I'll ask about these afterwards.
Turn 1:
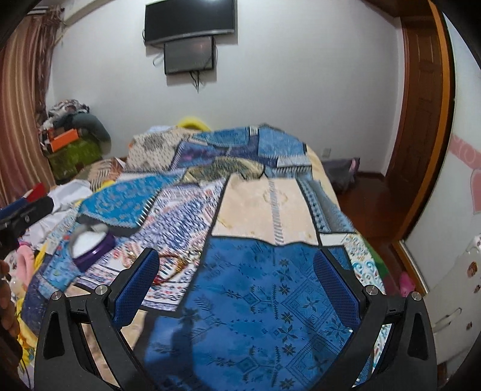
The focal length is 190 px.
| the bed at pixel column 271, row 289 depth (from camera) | 19 centimetres |
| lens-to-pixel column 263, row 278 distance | 20 centimetres |
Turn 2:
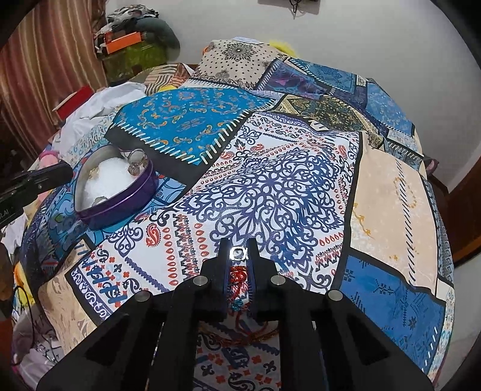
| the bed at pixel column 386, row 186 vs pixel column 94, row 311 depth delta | 11 centimetres |
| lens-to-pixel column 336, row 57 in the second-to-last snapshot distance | 107 centimetres |
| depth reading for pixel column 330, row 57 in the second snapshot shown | 89 centimetres |
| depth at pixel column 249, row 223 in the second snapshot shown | 13 centimetres |
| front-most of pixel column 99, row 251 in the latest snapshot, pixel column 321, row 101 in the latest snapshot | pixel column 99, row 251 in the latest snapshot |
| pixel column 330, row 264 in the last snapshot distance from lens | 11 centimetres |
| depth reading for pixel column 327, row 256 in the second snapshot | 12 centimetres |
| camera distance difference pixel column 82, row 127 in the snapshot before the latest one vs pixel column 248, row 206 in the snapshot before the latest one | 81 centimetres |
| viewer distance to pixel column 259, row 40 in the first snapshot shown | 106 centimetres |
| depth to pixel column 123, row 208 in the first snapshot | 38 centimetres |
